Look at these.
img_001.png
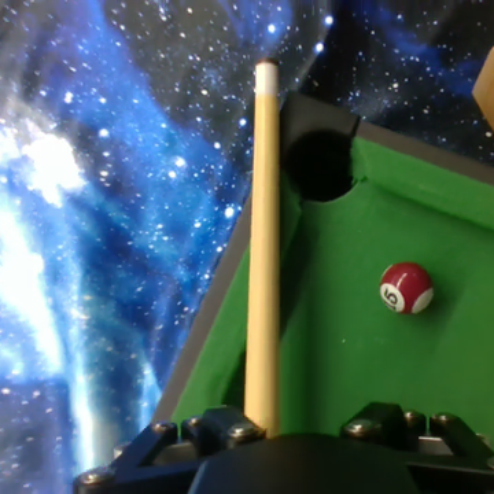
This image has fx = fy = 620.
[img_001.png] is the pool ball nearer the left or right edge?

right

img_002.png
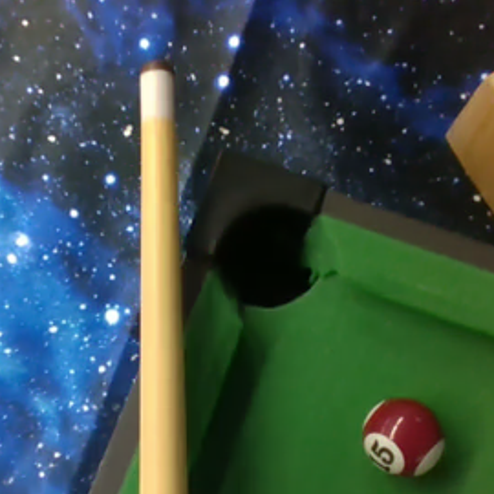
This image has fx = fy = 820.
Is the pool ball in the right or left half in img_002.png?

right

